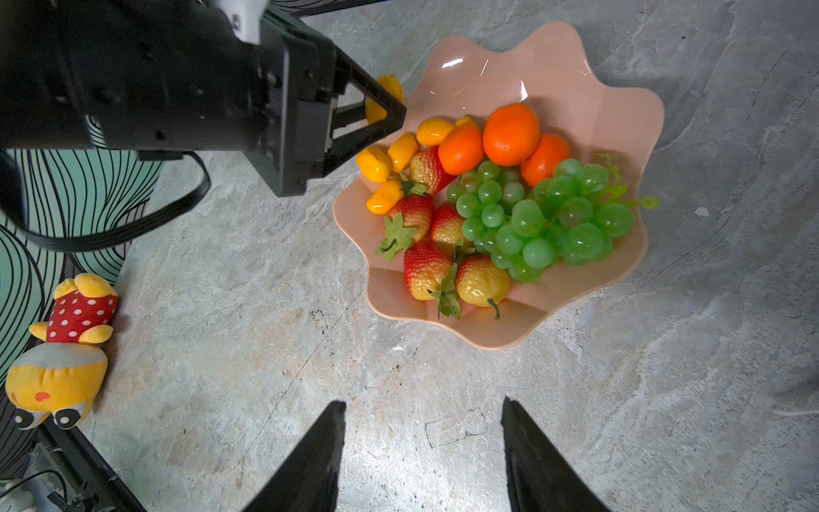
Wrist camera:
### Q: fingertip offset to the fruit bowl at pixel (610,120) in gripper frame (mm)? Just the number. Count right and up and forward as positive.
+141, +75, +169

